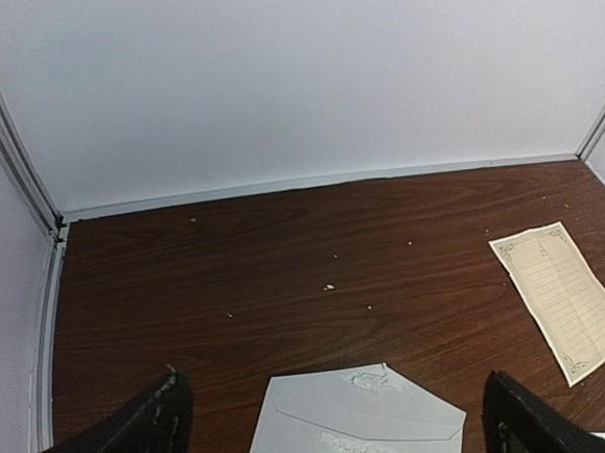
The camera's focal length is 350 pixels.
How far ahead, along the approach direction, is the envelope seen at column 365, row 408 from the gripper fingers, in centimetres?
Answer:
Looks like 15.2 centimetres.
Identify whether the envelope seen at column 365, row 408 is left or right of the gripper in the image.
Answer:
That's right.
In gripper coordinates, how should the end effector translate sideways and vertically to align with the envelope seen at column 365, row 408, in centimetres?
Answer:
Go 2.9 centimetres right and 23.3 centimetres down.
